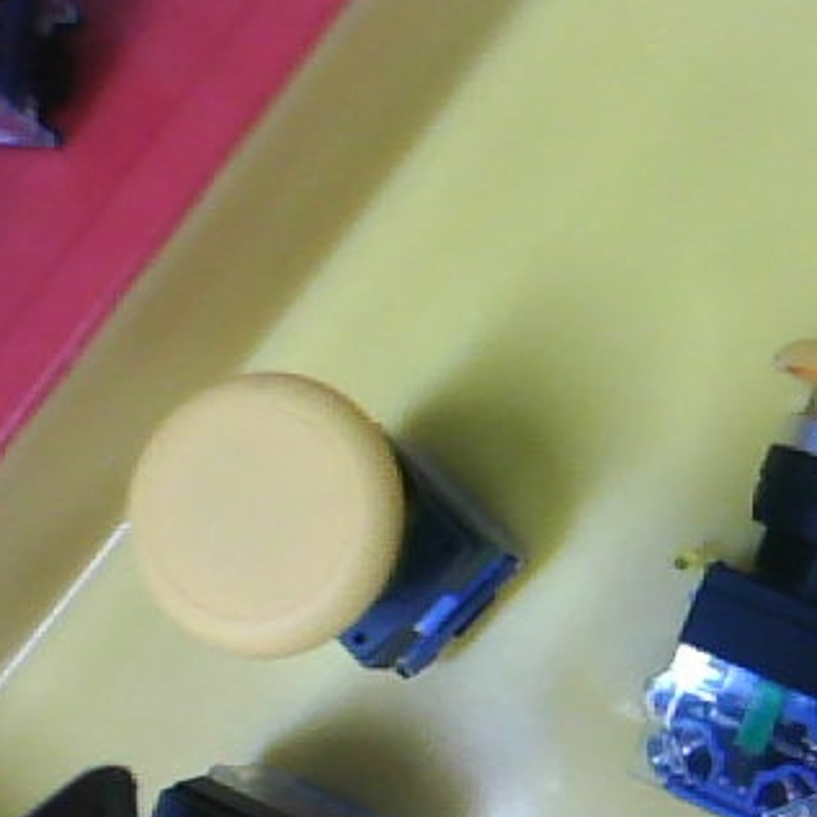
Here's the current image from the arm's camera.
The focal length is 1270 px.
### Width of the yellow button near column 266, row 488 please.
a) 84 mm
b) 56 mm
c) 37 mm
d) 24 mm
c)

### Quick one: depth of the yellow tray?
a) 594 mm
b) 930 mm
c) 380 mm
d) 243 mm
d)

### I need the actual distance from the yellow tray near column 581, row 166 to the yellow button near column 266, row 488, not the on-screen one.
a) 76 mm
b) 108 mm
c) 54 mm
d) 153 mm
b)

